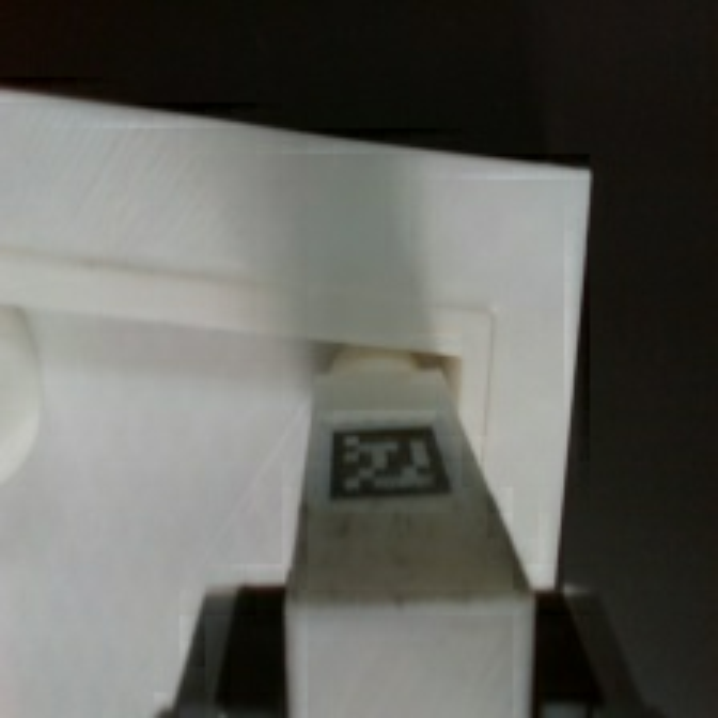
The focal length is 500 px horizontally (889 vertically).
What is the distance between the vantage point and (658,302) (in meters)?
0.150

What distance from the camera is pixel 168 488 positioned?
152 mm

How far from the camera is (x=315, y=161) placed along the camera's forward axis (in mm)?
115

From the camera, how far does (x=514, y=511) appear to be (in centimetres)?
12.8

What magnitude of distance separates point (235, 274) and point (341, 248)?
25mm

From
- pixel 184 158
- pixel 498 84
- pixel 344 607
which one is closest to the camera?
pixel 344 607

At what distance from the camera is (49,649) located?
0.518ft

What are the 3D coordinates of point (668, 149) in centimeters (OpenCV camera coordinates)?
(8.6, -3.3, 14.4)

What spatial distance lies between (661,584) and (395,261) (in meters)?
0.112

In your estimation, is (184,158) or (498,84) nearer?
(184,158)

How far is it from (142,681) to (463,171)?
0.131 metres

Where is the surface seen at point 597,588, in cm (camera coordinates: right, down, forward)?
(7.4, 4.2, 16.2)

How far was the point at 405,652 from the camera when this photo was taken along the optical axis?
0.208 feet

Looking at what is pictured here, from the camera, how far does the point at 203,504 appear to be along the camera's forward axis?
0.153 metres

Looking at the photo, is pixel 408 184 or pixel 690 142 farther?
pixel 690 142

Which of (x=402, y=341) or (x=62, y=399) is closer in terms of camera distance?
(x=402, y=341)

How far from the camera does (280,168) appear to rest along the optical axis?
0.379 ft

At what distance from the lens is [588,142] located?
14.3cm

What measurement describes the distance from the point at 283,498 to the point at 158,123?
7.0cm

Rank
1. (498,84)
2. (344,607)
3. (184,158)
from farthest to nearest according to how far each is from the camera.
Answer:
(498,84) > (184,158) > (344,607)

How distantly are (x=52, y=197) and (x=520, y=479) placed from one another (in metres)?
0.117

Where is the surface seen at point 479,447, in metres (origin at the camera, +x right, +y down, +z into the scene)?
(0.029, 0.013, 0.126)
